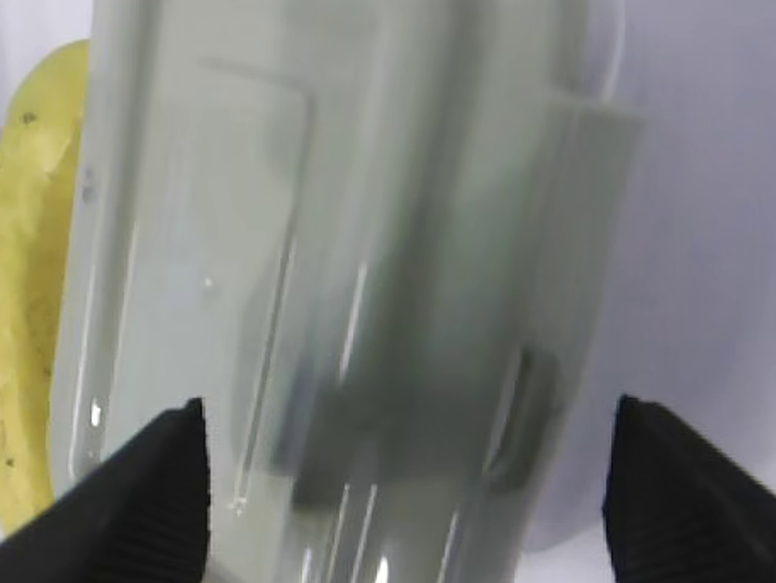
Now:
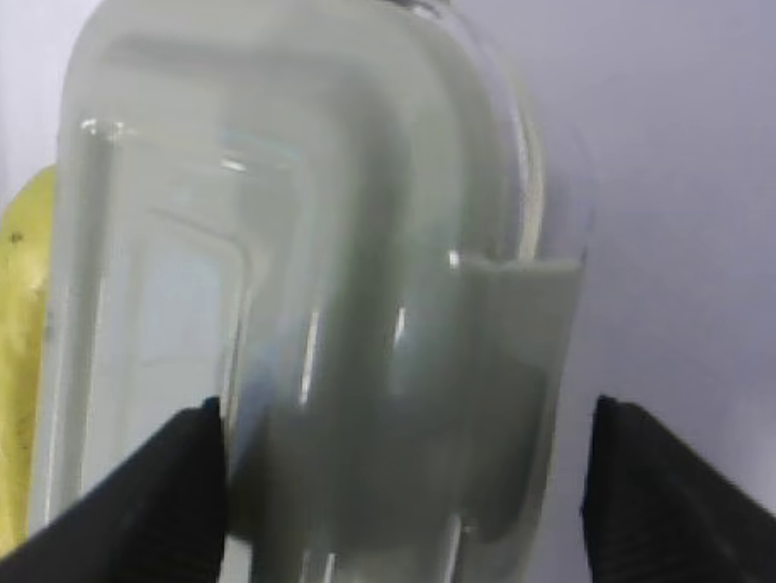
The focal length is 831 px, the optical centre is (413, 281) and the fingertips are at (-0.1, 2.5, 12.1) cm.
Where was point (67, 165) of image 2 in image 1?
[108, 19]
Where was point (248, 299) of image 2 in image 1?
[311, 153]
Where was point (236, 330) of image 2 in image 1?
[296, 187]
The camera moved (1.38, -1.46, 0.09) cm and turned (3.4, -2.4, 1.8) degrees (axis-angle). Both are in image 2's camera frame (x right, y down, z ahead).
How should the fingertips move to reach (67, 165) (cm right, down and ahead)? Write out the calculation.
Match in image 1: (108, 19)
Lens distortion: small
Corrected for the turn = (108, 19) rotated by (-3.4, 2.4, -1.8) degrees = (144, 84)
Parallax in y = 84 − 165 = -81 px
Pixels from centre = 84 − 281 = -197 px
Depth = (focal length × move down − pixels from centre × move ahead) / parallax = (831 × (-1.46) − (-197) × 0.09) / (-81) = (-1213.26 − (-17.73)) / (-81) = -1195.53 / (-81) = 14.8 cm
Right of the camera = (x − centre x) × depth / focal length = (67 − 413) × 14.8 / 831 = -6.2 cm
Down from the camera = (y − centre y) × depth / focal length = (165 − 281) × 14.8 / 831 = -2.1 cm
From the fingertips = (right, down, depth) − fingertips = (-6.2, -2.1, 14.8) − (-0.1, 2.5, 12.1) = (-6.1, -4.6, 2.7) cm
Would closing now pinch that exact spot? no
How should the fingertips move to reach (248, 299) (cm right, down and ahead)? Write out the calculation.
Match in image 1: (311, 153)
Lens distortion: small
Corrected for the turn = (311, 153) rotated by (-3.4, 2.4, -1.8) degrees = (344, 206)
Parallax in x = 344 − 248 = 96 px
Pixels from centre = 344 − 413 = -69 px
Depth = (focal length × move right − pixels from centre × move ahead) / parallax = (831 × 1.38 − (-69) × 0.09) / 96 = (1146.78 − (-6.21)) / 96 = 1152.99 / 96 = 12.0 cm
Right of the camera = (x − centre x) × depth / focal length = (248 − 413) × 12.0 / 831 = -2.4 cm
Down from the camera = (y − centre y) × depth / focal length = (299 − 281) × 12.0 / 831 = 0.3 cm
From the fingertips = (right, down, depth) − fingertips = (-2.4, 0.3, 12.0) − (-0.1, 2.5, 12.1) = (-2.3, -2.2, -0.1) cm
Would closing now pinch that exact spot? no
